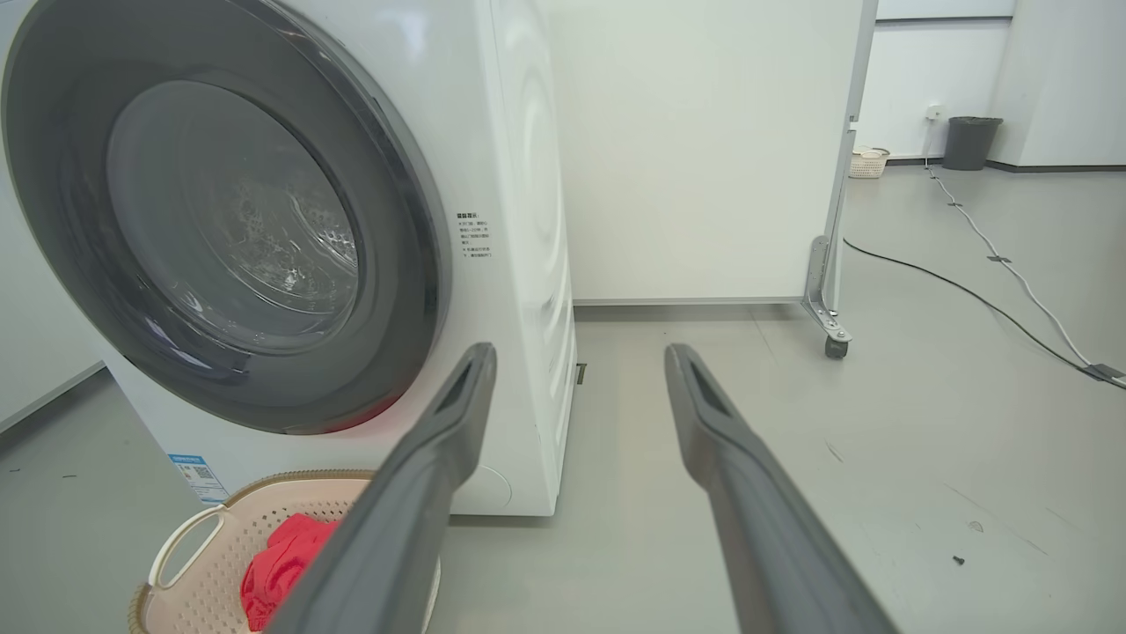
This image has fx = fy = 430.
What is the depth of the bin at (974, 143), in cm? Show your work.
Real span ≈ 22.7 cm
Edge pixels: (947, 138), (991, 146)
Apparent span = √((991 - 947)² + (146 - 138)²) = 45 px
Depth = focal length × real span / apparent span = 430 × 22.7 / 45 = 216.9 cm
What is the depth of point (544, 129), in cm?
56.6
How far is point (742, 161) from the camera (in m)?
0.885
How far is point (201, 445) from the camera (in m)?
0.603
